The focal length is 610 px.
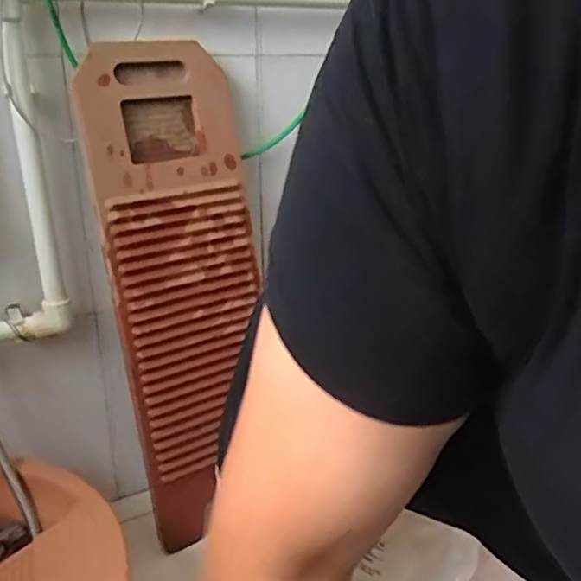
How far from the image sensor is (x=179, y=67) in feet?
2.449

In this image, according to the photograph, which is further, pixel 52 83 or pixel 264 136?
pixel 264 136

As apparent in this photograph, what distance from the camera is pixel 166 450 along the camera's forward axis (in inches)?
31.12

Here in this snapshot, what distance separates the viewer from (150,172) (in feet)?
2.437

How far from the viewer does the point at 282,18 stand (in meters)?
0.813

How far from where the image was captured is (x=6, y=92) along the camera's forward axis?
682 millimetres

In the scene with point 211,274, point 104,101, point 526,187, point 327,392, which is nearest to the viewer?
point 526,187

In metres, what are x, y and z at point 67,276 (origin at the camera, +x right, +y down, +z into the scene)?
(-0.287, -0.018, 0.787)

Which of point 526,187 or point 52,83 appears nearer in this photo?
point 526,187

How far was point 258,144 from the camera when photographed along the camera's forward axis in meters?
0.823

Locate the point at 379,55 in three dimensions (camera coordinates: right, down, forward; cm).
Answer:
(3.0, -8.0, 20.7)

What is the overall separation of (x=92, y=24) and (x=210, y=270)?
12.44 inches

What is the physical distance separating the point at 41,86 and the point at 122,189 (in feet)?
0.475

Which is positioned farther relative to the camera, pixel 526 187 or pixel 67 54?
pixel 67 54

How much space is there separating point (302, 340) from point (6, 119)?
1.953 feet

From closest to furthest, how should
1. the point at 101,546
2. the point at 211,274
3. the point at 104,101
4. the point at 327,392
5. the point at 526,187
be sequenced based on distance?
the point at 526,187 < the point at 327,392 < the point at 101,546 < the point at 104,101 < the point at 211,274

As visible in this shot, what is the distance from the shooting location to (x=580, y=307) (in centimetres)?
18.7

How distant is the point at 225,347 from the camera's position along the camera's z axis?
2.672 ft

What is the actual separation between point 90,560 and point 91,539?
0.029 metres

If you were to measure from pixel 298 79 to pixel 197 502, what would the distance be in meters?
0.603

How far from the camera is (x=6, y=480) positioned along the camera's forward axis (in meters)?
0.800

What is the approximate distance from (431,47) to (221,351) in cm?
65.1

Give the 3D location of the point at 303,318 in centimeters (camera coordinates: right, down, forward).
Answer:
(0.6, 1.2, 25.7)
